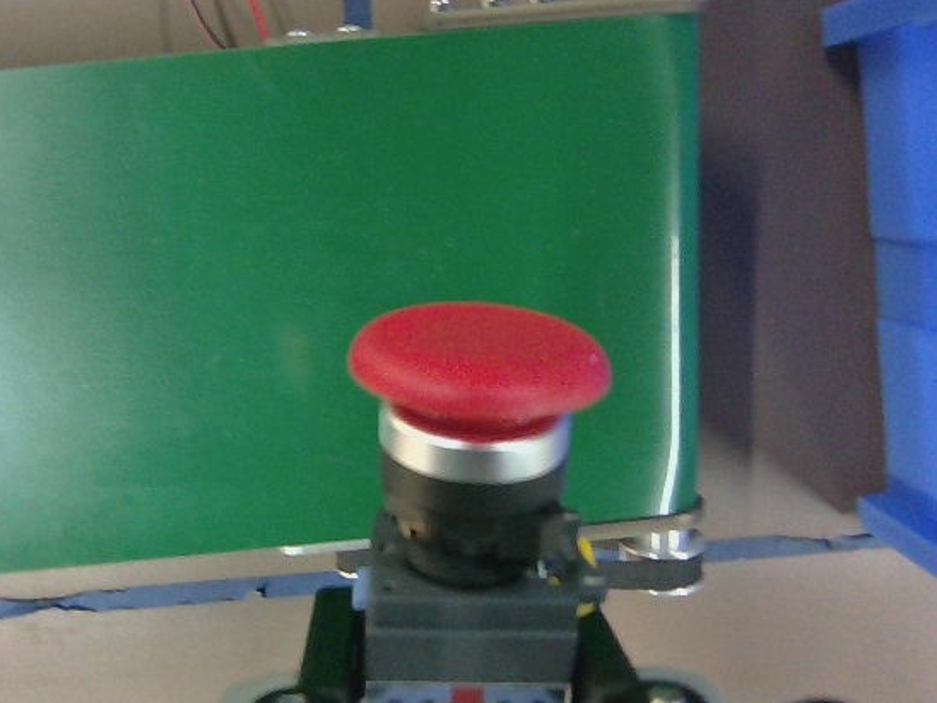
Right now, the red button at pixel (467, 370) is 0.067 meters from the gripper tips.
